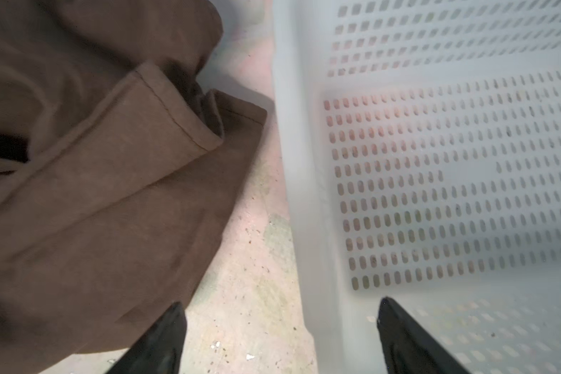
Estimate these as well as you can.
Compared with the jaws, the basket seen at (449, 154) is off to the right.
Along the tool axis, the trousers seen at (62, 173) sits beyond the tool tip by 3.0 inches.
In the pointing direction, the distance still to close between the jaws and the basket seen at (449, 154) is 6.1 inches.
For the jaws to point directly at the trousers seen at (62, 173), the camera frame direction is up.
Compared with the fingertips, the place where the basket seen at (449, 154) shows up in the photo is higher.
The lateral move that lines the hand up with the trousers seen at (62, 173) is 5.3 inches left.
